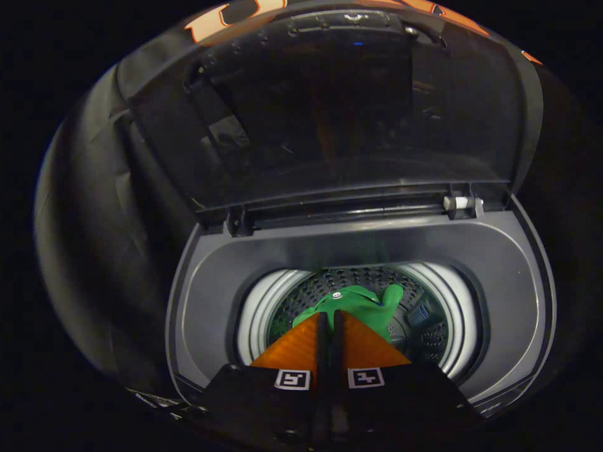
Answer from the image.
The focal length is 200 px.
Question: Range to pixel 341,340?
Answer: 9.3 centimetres

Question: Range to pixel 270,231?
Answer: 20.1 centimetres

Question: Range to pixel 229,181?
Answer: 21.2 centimetres

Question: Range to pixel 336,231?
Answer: 17.3 centimetres

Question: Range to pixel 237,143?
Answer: 17.2 centimetres

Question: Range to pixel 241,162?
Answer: 19.0 centimetres

